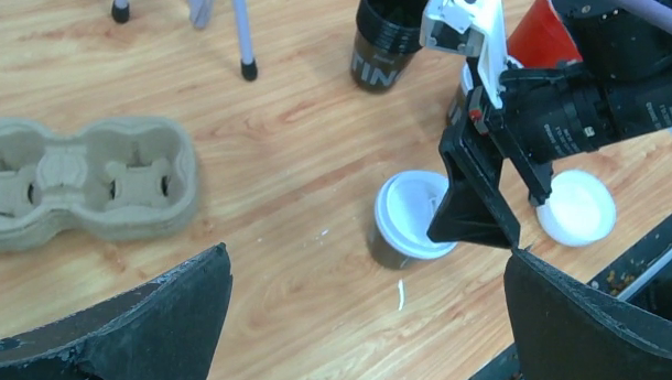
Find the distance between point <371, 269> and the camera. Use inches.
Its depth is about 20.3 inches.
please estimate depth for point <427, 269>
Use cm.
Depth: 52.9 centimetres.
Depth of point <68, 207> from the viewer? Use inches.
It's about 16.0 inches away.
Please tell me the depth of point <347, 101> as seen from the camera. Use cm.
61.3 centimetres from the camera.
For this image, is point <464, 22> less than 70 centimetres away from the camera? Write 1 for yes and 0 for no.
1
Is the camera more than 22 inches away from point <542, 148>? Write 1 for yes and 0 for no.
0
